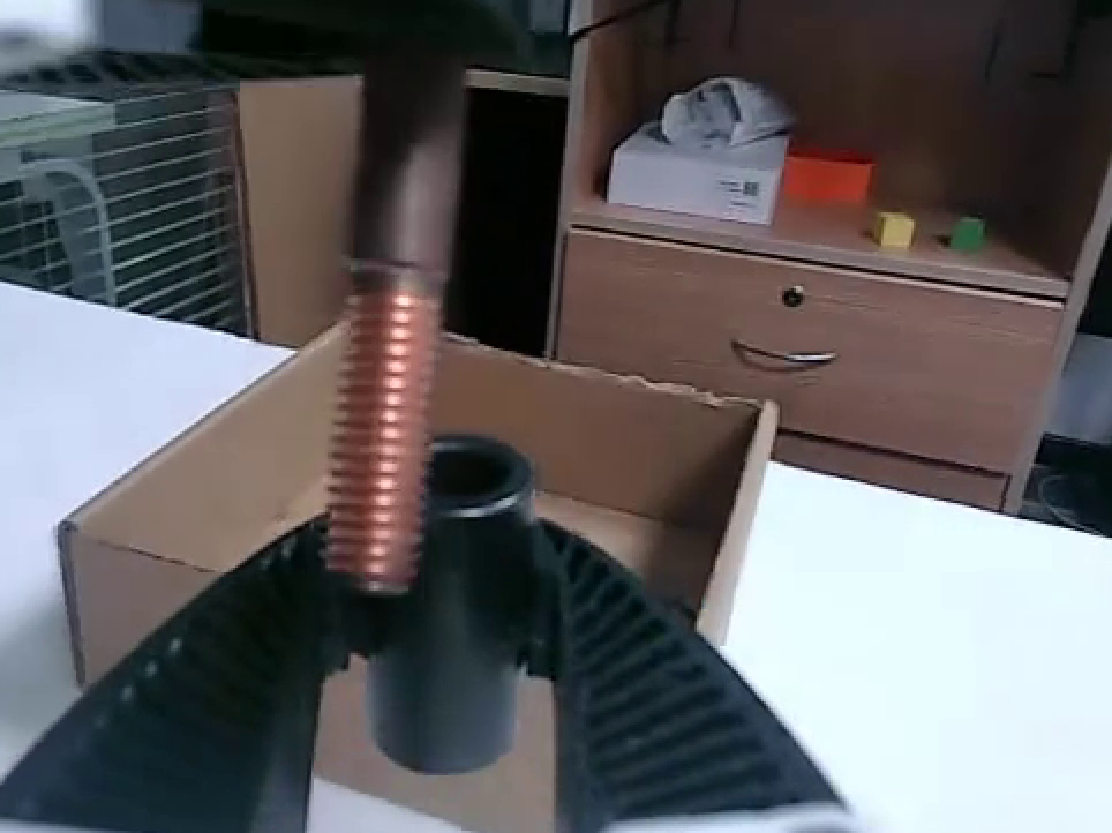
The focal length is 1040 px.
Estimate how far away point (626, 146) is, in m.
1.174
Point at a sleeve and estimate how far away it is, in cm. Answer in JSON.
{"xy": [457, 665], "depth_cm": 12.2}
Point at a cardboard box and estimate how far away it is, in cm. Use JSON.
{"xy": [162, 529], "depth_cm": 27.6}
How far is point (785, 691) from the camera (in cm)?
28.5
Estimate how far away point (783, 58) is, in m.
1.250
